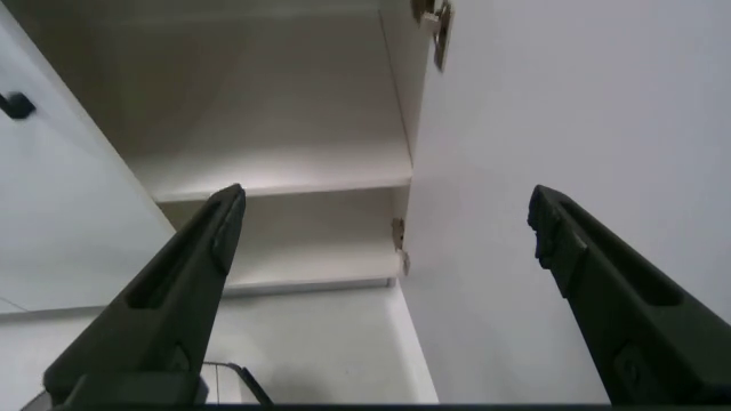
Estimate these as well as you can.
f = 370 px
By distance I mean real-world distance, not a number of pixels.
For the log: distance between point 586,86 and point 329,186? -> Roughly 377 mm
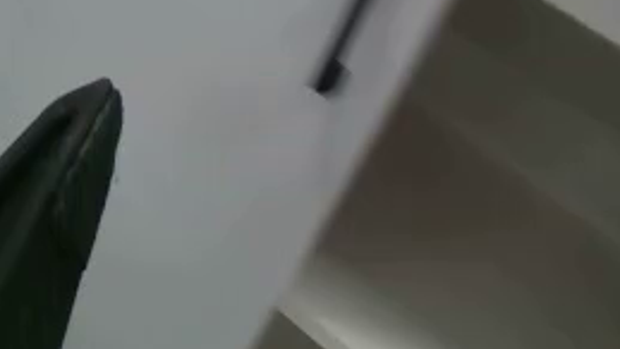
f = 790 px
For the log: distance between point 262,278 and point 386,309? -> Roughly 105 mm
